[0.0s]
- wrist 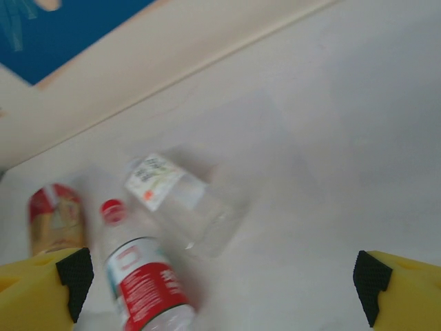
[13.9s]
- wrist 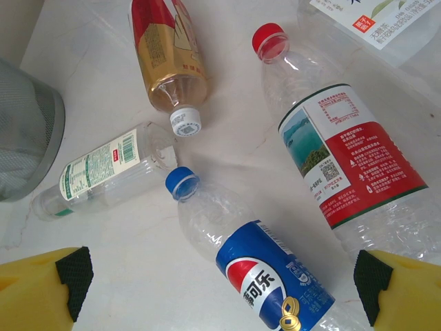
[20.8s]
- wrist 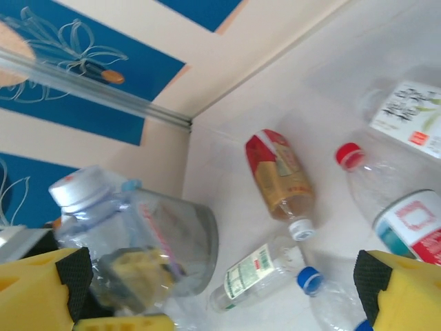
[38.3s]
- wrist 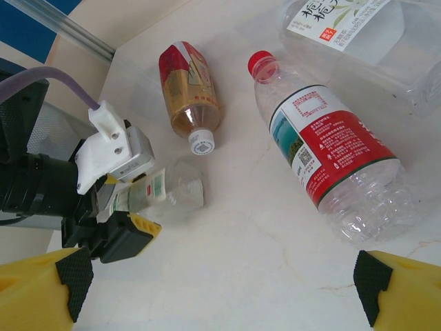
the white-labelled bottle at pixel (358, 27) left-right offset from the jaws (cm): 11.2 to the right
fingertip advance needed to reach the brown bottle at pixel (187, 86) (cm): 28.4
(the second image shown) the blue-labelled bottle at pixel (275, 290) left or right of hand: right
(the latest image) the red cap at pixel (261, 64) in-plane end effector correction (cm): 4.2 to the right, 3.9 up
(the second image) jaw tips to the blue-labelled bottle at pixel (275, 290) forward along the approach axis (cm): 5.1
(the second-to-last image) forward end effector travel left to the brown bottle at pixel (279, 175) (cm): 27.0
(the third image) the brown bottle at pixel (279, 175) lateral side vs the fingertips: right
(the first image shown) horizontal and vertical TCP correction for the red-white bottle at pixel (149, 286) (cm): 6.7 to the left, 13.9 down
